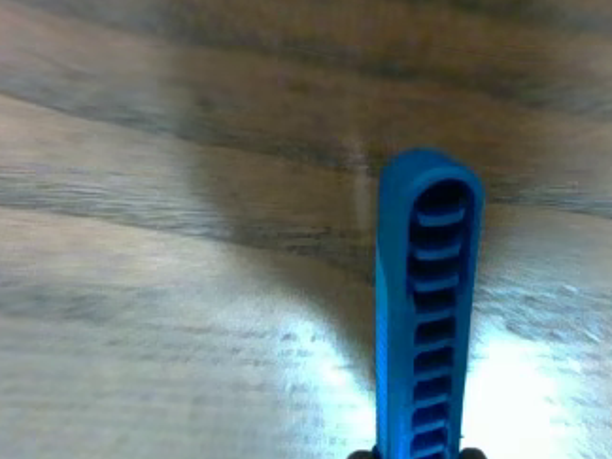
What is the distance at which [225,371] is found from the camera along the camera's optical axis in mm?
106

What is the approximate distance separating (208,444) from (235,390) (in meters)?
0.014

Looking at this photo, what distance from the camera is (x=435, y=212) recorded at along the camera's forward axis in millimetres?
73

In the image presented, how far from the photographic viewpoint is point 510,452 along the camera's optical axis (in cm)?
10.5

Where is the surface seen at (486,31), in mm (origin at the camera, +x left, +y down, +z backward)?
(-23, -25, -77)

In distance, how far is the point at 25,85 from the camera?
9.1 cm

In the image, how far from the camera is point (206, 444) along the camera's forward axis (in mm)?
114

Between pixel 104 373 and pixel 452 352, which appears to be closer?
pixel 452 352

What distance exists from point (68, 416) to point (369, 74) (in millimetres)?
81

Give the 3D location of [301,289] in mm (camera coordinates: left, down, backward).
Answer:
(0, 10, -97)

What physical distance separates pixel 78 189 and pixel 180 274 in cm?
1.9

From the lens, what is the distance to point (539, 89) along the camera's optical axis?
79mm

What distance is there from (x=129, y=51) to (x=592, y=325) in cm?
7.9

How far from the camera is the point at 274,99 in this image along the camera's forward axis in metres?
0.086

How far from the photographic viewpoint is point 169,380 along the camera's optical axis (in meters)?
0.109

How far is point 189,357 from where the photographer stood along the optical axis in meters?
0.106

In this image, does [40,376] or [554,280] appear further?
[40,376]

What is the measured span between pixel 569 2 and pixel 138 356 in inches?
3.36

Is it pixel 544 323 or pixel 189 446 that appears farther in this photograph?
pixel 189 446

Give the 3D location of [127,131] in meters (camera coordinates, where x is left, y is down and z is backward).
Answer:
(0.024, -0.013, -0.091)

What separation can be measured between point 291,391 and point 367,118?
5.0 cm
